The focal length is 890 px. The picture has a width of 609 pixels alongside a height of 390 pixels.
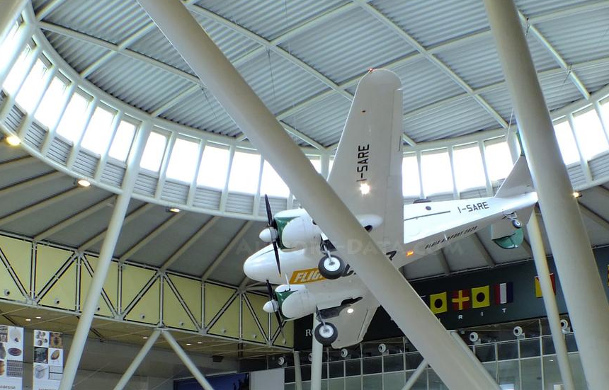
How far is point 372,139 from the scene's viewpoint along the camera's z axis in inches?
753

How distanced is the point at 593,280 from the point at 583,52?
21326mm

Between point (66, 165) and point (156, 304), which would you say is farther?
point (156, 304)

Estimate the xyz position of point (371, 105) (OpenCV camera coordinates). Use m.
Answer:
(1.41, -1.86, 18.75)

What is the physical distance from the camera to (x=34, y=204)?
37081 millimetres

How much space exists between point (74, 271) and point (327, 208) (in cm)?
3239

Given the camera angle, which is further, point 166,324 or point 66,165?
point 166,324

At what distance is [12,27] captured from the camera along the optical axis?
27831mm

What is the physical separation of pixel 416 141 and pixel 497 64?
6.99m

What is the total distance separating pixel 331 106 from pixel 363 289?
12.8 m

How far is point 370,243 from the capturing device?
11.1 m

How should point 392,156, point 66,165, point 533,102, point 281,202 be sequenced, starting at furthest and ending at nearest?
1. point 281,202
2. point 66,165
3. point 392,156
4. point 533,102

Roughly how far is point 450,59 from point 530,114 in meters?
20.1

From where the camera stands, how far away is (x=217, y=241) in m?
43.7

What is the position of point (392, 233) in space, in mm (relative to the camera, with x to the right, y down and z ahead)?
(2066, 916, 20733)

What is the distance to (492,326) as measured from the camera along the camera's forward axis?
45.3 meters

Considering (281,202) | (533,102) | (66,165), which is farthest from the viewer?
(281,202)

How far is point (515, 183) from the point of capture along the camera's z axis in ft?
81.9

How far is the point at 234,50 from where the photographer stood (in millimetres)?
30738

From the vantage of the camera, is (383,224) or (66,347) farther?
(66,347)

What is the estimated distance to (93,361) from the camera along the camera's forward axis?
51.1 metres

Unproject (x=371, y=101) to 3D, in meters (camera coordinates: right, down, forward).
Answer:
(1.41, -1.93, 18.70)

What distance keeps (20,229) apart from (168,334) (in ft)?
32.0
